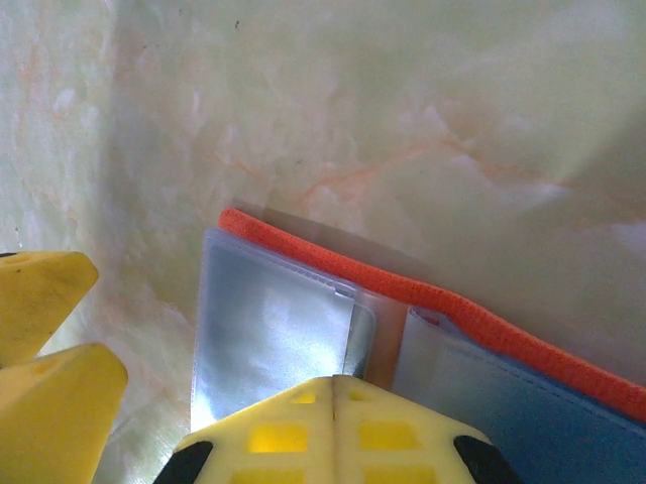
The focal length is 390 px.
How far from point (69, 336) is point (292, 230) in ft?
0.716

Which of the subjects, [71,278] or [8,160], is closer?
[71,278]

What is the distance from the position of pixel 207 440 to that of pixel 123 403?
0.588 feet

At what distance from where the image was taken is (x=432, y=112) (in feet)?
0.258

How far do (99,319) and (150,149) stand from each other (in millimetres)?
114

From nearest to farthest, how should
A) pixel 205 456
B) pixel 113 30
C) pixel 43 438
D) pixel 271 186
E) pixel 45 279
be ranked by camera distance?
pixel 205 456
pixel 43 438
pixel 271 186
pixel 113 30
pixel 45 279

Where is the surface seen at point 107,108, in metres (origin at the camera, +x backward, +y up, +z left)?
(-0.164, 0.057, 0.092)

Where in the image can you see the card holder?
[273, 332]

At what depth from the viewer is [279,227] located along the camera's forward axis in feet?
0.366

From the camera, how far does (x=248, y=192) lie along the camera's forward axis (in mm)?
117

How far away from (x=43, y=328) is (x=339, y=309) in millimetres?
157

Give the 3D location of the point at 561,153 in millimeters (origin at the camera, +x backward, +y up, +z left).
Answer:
(-66, 15, -40)

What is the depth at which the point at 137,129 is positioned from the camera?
15.2 centimetres

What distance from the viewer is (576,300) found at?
6.8 cm

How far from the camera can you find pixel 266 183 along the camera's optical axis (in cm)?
11.2

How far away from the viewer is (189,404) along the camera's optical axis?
0.163m

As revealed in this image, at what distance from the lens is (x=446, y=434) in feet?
0.212

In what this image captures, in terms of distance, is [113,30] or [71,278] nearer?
[113,30]
